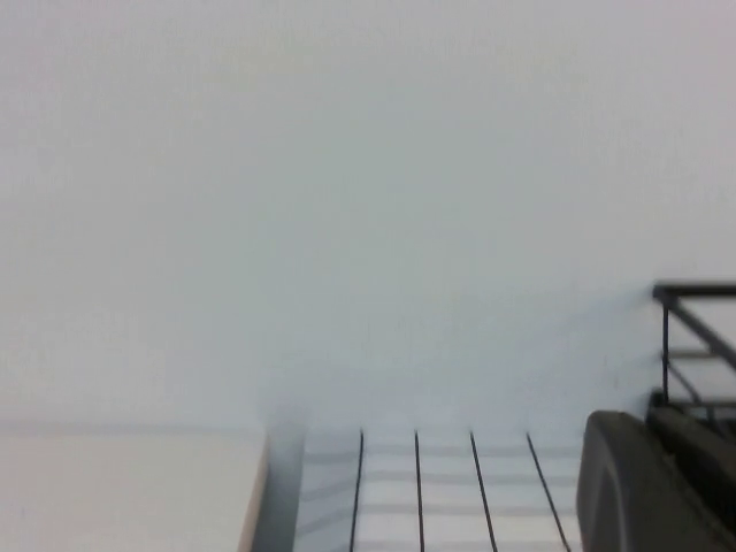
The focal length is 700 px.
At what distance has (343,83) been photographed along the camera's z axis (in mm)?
501

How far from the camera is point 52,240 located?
542 millimetres

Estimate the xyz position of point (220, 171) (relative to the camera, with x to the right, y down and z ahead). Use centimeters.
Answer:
(-11.2, -8.3, 52.3)

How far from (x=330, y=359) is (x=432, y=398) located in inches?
3.58

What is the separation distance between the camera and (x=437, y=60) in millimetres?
495

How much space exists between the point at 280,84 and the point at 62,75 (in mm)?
154

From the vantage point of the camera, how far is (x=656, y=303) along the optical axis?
55.2cm

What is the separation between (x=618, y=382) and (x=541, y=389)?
62mm

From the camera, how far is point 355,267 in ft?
1.788

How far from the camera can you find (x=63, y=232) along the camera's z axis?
0.540m

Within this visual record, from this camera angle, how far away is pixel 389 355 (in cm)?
56.8

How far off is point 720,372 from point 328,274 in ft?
1.066

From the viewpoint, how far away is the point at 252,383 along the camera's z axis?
1.891 ft

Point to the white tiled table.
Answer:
[449,495]

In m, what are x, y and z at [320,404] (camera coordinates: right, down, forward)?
(-0.042, 0.101, 0.581)

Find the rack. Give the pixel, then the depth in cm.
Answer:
(690, 345), 56.1 cm
